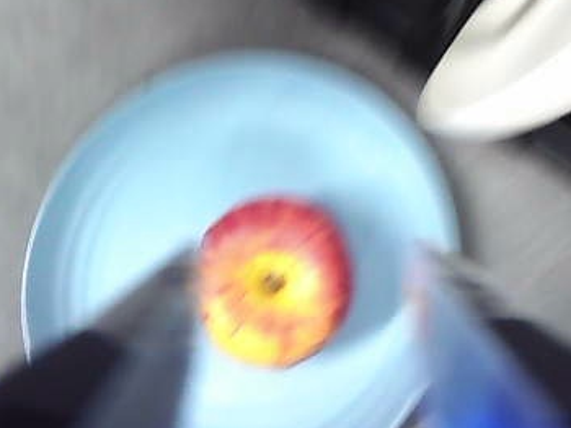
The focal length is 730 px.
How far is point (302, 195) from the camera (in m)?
0.362
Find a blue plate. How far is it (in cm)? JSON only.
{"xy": [225, 129], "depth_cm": 37.8}
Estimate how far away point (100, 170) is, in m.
0.369
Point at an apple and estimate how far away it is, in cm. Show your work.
Location: (273, 267)
Opposite edges: (274, 198), (274, 366)
Size in the image = 366 - 198 = 168 px
Physical size ~ 6.5 cm
Distance from the camera = focal length * physical size / size in the image = 730 * 6.5 / 168 = 28.2 cm
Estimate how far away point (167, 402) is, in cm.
10.8
